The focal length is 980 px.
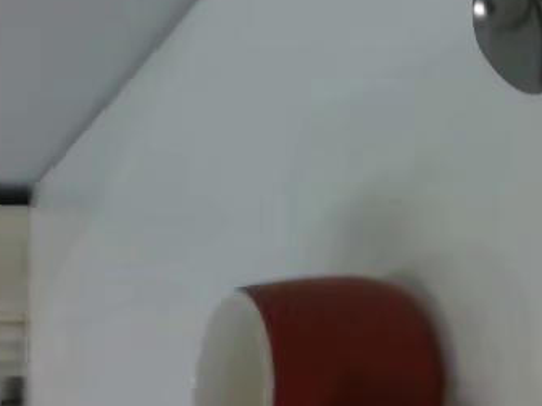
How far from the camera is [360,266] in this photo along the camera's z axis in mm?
491

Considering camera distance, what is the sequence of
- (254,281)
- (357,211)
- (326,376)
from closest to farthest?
(326,376)
(357,211)
(254,281)

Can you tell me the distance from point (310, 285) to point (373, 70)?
0.131m

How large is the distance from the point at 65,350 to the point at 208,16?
0.380 meters

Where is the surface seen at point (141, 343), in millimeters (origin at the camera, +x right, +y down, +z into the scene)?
(-98, 106, 749)

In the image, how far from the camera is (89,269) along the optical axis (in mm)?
867

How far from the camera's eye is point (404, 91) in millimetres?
469

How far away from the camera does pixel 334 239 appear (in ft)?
1.688

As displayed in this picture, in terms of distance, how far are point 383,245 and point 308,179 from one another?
0.271ft

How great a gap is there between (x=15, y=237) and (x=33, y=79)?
265mm

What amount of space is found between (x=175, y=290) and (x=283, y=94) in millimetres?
192

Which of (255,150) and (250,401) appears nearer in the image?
(250,401)

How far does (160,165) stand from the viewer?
0.739 m

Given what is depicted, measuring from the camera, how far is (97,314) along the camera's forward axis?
841 millimetres

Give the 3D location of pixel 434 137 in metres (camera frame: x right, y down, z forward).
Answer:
(0.075, -0.030, 0.445)

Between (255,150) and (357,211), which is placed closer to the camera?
(357,211)

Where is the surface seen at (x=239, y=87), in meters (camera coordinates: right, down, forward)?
(-0.020, -0.074, 0.630)

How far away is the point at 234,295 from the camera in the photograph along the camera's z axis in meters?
0.417

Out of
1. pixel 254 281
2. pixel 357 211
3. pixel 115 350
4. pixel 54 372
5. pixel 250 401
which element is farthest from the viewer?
pixel 54 372

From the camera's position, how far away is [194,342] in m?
0.662

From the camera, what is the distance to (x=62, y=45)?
77.3cm

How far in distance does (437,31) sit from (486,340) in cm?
14.3

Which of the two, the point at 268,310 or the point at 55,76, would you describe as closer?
the point at 268,310
